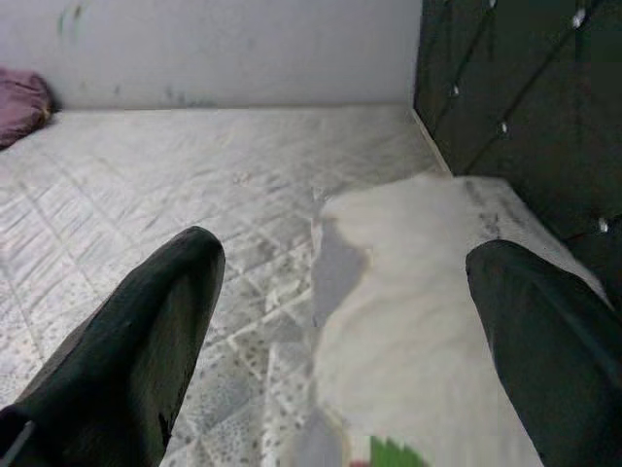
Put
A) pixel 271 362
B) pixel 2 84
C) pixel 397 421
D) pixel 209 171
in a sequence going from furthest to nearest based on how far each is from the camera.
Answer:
pixel 2 84 > pixel 209 171 > pixel 271 362 > pixel 397 421

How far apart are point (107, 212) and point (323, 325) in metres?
0.621

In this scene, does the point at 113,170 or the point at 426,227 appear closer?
the point at 426,227

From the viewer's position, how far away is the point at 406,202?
0.507m

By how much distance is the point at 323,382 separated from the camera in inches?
13.27

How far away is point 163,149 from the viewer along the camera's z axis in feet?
3.593

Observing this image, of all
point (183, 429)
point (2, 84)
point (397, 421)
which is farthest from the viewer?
point (2, 84)

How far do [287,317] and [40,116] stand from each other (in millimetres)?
1200

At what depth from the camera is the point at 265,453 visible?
1.388ft

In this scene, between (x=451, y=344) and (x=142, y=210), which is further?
(x=142, y=210)

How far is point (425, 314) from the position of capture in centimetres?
36.8

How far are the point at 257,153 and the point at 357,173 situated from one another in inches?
11.38

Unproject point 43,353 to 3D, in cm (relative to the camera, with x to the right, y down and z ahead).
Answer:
(-36.1, 16.4, 52.7)

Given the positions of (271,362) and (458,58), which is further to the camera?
(458,58)

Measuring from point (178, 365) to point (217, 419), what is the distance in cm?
43.0

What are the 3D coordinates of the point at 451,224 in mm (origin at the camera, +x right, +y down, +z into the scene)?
(165, -8, 465)

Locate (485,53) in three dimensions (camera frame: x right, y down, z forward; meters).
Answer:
(0.321, -0.330, 0.727)

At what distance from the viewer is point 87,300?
610 millimetres

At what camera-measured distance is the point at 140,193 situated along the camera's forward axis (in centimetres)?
89.3

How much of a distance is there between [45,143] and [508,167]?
124.0 centimetres

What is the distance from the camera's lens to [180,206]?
83.7cm

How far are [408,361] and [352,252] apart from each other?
0.163 meters

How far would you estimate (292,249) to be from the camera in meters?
0.707
